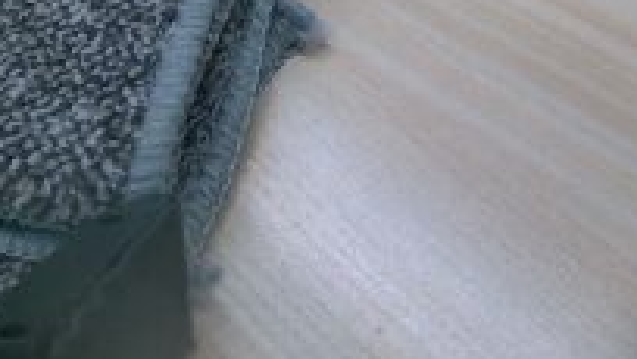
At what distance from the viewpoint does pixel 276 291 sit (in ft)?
0.354

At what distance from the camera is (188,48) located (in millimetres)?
102

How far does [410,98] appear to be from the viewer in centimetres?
12.3

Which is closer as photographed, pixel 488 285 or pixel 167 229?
pixel 167 229

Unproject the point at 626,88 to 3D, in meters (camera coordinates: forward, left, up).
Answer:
(0.119, -0.056, 0.017)

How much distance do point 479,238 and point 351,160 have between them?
0.026m

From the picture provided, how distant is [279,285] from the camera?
0.355 feet

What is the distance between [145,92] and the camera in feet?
0.322

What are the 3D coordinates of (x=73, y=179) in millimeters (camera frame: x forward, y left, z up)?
(95, 32, 0)

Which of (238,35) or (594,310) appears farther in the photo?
(238,35)

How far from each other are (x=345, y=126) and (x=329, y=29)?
0.023 m

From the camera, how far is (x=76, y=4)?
108mm

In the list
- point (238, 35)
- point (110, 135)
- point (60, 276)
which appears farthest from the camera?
point (238, 35)

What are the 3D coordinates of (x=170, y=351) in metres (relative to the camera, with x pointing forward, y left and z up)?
(0.085, 0.018, -0.021)

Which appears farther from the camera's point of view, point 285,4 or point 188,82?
point 285,4

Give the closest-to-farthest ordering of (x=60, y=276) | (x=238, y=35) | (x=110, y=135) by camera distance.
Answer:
(x=60, y=276) → (x=110, y=135) → (x=238, y=35)

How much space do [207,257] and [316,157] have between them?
0.025 meters

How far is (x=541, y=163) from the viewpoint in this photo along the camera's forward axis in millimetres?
113

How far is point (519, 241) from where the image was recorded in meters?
0.107

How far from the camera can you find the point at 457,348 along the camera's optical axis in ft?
0.328

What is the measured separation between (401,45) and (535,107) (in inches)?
1.11

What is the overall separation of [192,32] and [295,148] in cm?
2.8

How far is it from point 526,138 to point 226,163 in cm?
5.1
